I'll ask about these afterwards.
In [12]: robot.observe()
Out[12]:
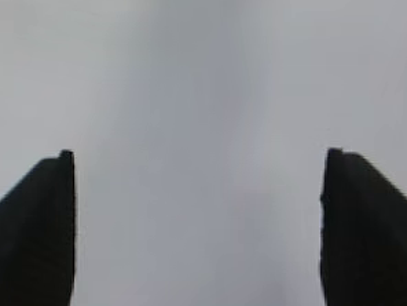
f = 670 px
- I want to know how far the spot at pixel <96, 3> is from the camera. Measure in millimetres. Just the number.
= 316
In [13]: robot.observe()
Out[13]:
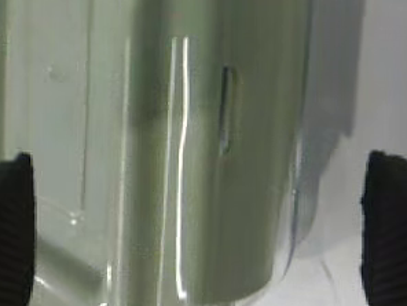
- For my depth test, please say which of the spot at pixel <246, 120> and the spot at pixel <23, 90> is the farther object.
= spot at pixel <23, 90>
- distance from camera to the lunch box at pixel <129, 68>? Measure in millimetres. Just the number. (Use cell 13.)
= 144
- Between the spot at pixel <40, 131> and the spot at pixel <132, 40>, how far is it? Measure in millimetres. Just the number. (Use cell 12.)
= 61
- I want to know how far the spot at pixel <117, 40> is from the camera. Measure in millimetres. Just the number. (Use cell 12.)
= 316
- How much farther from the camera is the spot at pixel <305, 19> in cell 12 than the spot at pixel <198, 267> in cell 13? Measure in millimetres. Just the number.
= 163
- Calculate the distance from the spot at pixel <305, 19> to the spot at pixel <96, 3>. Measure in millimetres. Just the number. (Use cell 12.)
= 100
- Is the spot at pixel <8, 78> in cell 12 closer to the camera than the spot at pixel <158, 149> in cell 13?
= No
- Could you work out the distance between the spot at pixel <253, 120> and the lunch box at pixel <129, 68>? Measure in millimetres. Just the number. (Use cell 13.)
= 29
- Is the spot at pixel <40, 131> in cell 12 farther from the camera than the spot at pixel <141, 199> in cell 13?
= Yes
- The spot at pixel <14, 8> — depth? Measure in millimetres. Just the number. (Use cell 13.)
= 177
